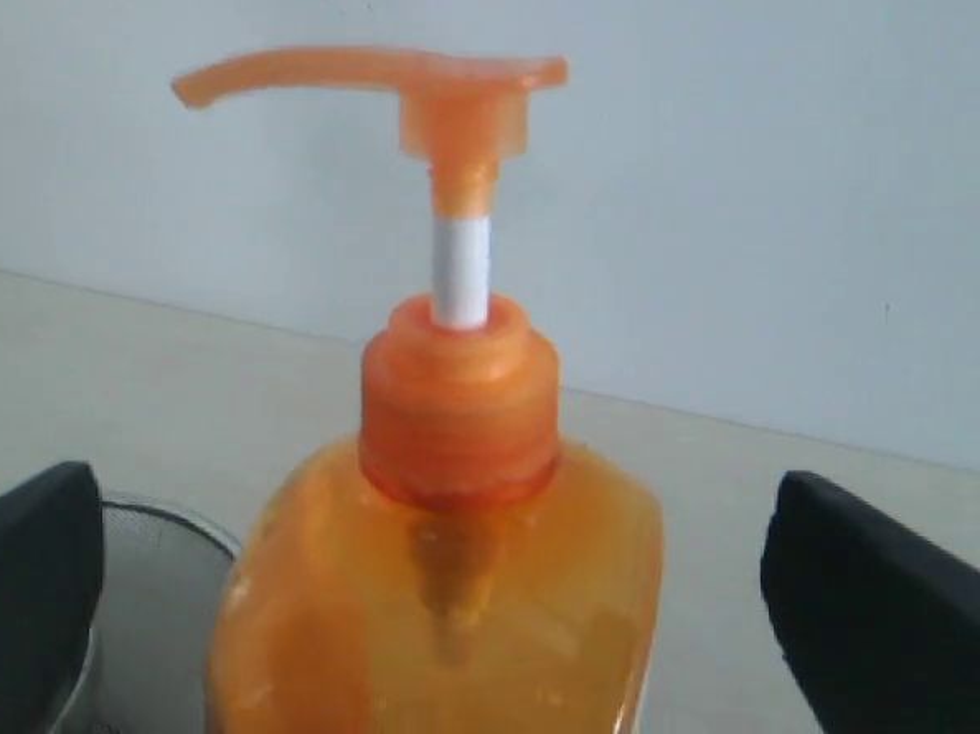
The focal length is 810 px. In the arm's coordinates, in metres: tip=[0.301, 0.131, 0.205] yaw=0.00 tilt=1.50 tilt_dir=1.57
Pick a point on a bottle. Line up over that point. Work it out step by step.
Bottle: pixel (461, 421)
Spot straight below the gripper: (450, 657)
Offset right in the image ≈ 0.003 m
Offset up in the image ≈ 0.015 m
Image right, in the arm's axes = (cos(yaw), sin(yaw)) = (cos(0.00), sin(0.00)) = (1.000, 0.000)
Image up, in the arm's axes = (-sin(yaw), cos(yaw)) = (0.000, 1.000)
Move = offset right * image right + offset up * image up = 0.003 * (1.000, 0.000) + 0.015 * (0.000, 1.000) = (0.003, 0.015) m
New position = tip + move = (0.301, 0.131) + (0.003, 0.015) = (0.304, 0.146) m
Length of the move = sqrt(0.003^2 + 0.015^2) = 0.015 m
Lined up before moving (within 0.02 m)? 0.015 < 0.02, so yes
